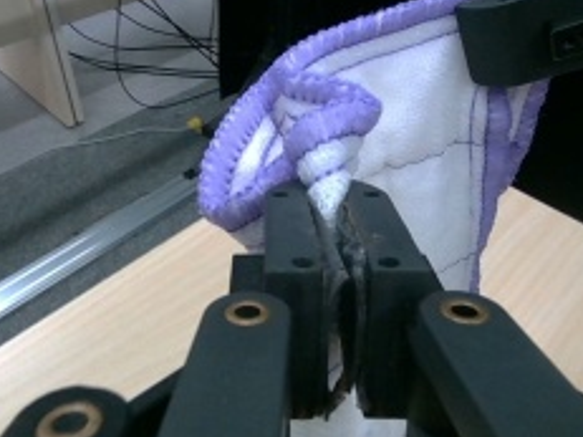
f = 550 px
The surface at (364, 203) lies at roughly 0.097 m from the camera.
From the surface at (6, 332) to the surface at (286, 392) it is 1.278 m.
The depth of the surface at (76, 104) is 1.614 m.
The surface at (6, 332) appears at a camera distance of 1.160 m.
